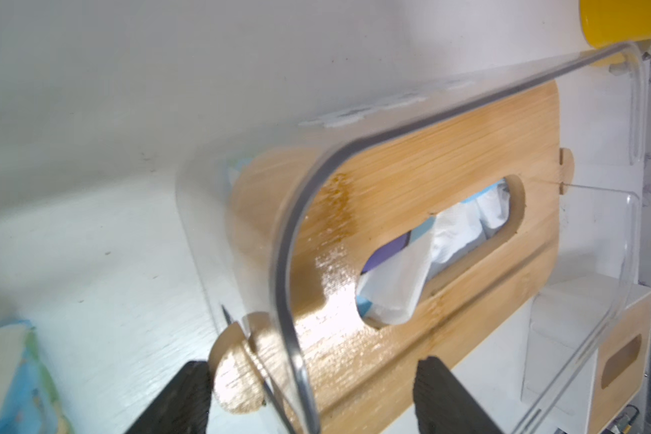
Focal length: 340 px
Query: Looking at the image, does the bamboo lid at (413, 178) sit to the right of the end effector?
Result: yes
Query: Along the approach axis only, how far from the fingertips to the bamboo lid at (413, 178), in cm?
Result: 4
